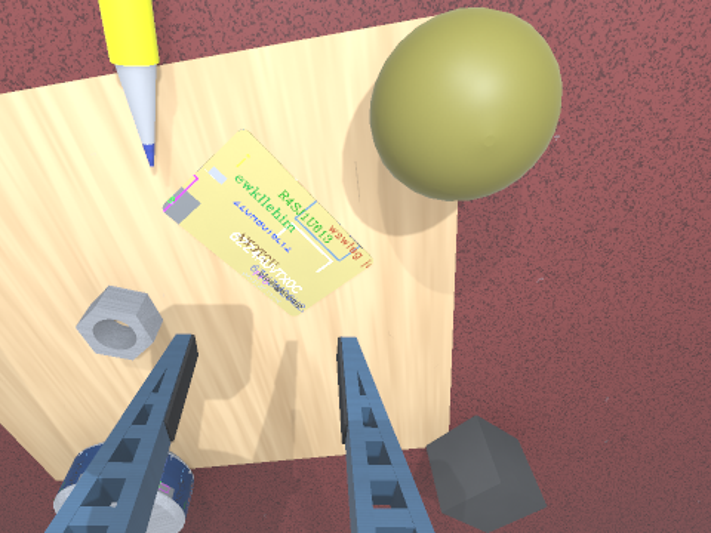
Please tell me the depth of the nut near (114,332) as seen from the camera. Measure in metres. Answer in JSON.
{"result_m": 0.208}
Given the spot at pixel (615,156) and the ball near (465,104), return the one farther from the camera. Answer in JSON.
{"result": "spot at pixel (615,156)"}
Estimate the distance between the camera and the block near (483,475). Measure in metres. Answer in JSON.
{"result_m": 0.254}
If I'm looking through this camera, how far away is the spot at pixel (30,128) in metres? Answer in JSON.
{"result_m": 0.153}
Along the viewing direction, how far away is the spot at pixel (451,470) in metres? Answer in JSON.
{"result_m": 0.272}
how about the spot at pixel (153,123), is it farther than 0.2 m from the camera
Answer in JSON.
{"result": false}
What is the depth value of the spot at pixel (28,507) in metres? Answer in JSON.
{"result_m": 0.316}
